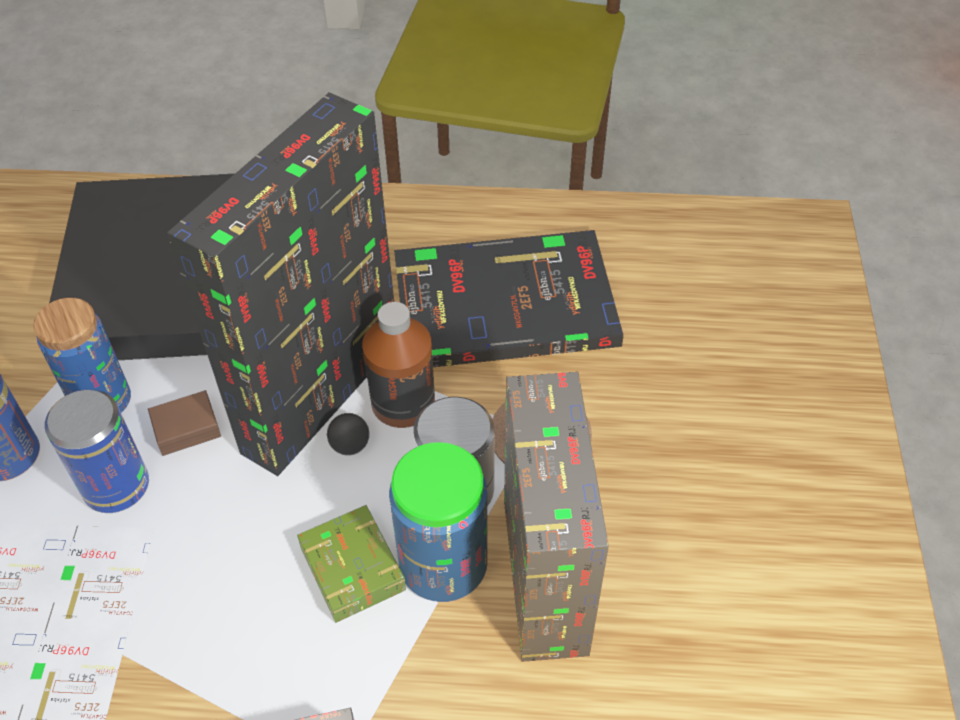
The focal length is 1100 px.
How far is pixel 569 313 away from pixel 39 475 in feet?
1.880

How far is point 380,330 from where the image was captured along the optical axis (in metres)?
1.049

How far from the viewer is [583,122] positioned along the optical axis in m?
2.067

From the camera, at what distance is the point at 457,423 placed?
39.31 inches

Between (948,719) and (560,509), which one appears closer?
(560,509)

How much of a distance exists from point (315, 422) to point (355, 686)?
0.903 feet

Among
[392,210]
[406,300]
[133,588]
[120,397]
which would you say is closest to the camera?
[133,588]

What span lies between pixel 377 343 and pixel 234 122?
6.236 ft

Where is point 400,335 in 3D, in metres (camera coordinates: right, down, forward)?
(-0.076, -0.023, 1.044)

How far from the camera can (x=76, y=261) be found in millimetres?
1223

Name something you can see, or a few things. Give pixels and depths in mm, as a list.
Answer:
- can (97, 450): 987 mm
- box (290, 278): 951 mm

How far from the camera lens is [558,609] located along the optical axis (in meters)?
0.894

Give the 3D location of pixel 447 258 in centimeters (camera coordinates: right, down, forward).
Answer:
(-3.7, -11.6, 124.9)

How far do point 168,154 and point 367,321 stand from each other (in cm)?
178.8

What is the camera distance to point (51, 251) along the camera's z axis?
1.289 m

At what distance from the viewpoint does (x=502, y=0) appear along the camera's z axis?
231.1 cm

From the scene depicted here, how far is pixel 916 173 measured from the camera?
104.07 inches

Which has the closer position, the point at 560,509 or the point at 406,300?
the point at 560,509
